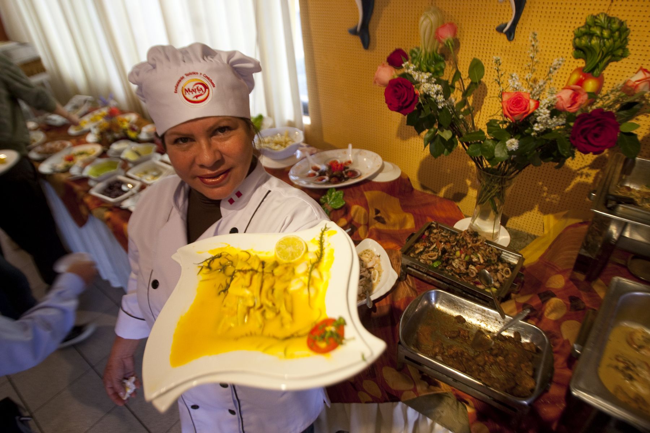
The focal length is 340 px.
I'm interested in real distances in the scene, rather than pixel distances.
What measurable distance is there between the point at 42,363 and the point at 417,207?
2683mm

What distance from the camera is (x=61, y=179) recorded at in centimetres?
220

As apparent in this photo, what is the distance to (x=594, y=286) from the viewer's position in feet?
3.85

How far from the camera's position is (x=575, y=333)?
41.4 inches

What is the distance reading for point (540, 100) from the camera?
3.47 ft

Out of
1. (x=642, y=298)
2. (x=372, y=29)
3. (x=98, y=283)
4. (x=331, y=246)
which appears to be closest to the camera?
(x=331, y=246)

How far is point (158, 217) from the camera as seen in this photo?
1185 mm

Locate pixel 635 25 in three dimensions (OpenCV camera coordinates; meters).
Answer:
(1.04, -0.64, 1.13)

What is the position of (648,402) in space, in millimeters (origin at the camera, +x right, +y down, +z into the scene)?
(697, 400, 732)

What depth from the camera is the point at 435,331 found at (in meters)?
1.10

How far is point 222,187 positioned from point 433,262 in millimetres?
812

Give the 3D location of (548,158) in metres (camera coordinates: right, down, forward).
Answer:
(0.72, -0.19, 1.09)

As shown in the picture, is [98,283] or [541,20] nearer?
[541,20]

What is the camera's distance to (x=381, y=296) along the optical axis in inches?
48.9

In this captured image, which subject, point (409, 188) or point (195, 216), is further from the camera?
point (409, 188)

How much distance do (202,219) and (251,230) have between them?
0.23 metres

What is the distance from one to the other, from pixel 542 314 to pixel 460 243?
354 millimetres

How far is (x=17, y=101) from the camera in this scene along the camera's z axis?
235 centimetres

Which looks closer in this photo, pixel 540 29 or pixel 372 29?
pixel 540 29

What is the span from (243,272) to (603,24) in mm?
1254

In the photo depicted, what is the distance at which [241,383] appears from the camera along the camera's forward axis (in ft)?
1.87

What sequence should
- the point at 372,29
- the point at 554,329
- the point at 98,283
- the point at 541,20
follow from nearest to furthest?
the point at 554,329 < the point at 541,20 < the point at 372,29 < the point at 98,283

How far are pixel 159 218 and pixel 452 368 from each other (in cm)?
104
